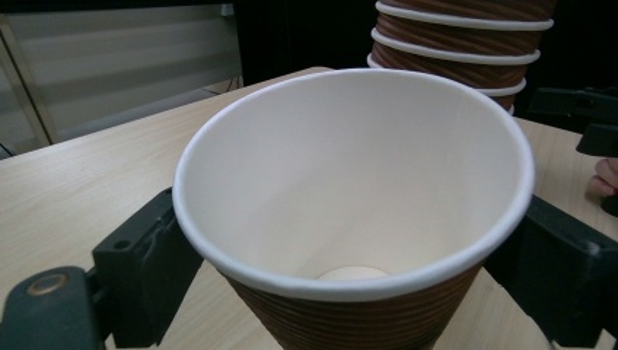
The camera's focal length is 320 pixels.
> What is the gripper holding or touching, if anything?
A brown paper cup with a white rim.
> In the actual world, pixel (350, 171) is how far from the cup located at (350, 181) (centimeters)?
0.5 centimeters
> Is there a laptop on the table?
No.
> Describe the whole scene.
A dark gripper has its jaws on either side of an empty paper cup with a white interior and a brown ridged outside. Behind it, a stack of similar brown cups stands on a light wood table. Part of another dark device and what looks like a bit of a hand are visible at the right edge.
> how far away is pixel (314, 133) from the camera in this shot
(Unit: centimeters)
11.2 centimeters
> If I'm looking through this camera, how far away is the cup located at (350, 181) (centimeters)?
12.6 centimeters
